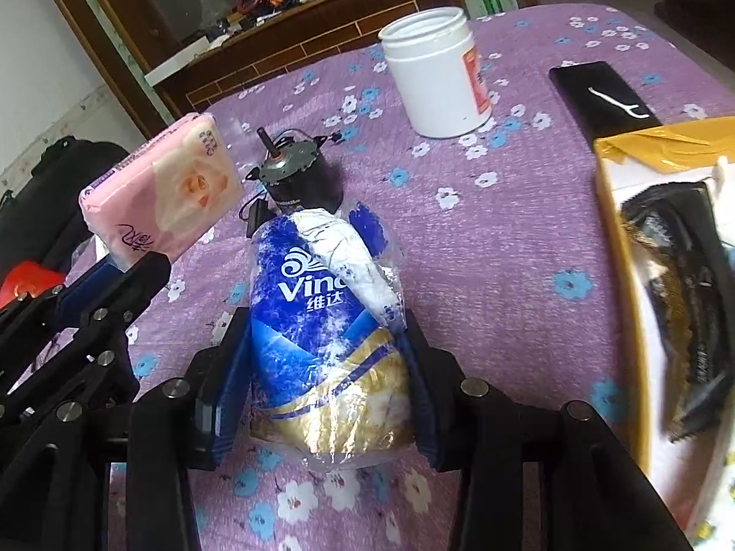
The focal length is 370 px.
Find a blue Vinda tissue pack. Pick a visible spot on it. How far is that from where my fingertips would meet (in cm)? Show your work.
Where the fingertips would meet: pixel (323, 324), depth ≈ 12.9 cm
Blue Vinda tissue pack: pixel (329, 393), depth ≈ 9.1 cm
Forward = object depth - fingertip depth = 9.1 - 12.9 = -3.8 cm
Right of the fingertips ≈ 0.1 cm
Down from the fingertips ≈ 0.9 cm
Total distance = √(forward² + right² + down²) = √((-3.8)² + 0.1² + 0.9²) = 3.9 cm
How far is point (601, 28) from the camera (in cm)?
35.9
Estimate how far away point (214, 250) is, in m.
0.36
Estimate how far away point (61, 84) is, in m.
1.43
